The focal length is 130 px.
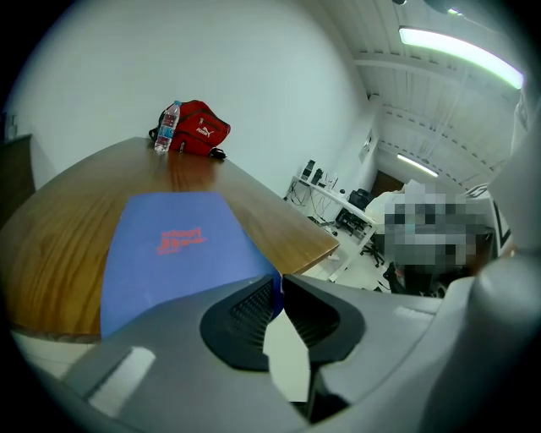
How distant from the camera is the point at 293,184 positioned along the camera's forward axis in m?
1.562

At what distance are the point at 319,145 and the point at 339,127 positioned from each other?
496mm

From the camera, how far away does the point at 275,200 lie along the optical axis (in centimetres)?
38.5

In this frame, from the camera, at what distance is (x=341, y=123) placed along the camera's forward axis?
4.696 ft

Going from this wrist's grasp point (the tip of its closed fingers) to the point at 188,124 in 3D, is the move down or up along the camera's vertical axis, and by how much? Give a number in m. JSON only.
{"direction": "up", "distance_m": 0.494}

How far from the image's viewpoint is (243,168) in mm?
1044

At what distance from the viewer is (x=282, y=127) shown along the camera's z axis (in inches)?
39.85

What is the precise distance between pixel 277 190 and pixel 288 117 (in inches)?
30.49

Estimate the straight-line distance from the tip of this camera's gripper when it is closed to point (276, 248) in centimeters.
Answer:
7.8

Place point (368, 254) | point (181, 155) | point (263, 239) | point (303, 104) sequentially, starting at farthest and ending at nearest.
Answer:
point (368, 254), point (303, 104), point (181, 155), point (263, 239)

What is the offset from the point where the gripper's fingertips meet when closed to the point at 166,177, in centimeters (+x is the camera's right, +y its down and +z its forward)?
(-24.3, -13.7, 11.7)

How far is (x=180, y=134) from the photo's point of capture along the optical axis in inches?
17.71

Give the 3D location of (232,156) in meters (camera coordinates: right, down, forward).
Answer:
(-0.323, -0.455, 0.919)

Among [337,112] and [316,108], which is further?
[337,112]

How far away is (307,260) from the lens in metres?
0.190

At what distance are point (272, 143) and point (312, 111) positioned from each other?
23.24 inches

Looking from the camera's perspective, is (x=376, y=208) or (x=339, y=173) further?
(x=339, y=173)

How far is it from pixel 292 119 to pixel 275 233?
1.221 meters

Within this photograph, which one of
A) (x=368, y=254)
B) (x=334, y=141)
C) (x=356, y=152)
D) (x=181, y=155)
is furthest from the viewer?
(x=368, y=254)

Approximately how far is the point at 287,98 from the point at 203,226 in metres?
1.254

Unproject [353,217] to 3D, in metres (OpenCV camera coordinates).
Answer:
(2.157, 0.074, 3.093)

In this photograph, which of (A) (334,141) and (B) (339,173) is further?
(B) (339,173)

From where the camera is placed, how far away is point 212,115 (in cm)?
57.1

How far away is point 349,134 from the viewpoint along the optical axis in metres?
1.701

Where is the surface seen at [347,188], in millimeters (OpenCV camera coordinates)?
(1540, -557, 2391)

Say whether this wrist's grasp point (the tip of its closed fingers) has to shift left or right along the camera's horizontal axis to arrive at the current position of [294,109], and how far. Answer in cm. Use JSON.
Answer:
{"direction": "right", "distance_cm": 18.5}

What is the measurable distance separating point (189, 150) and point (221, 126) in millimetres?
241
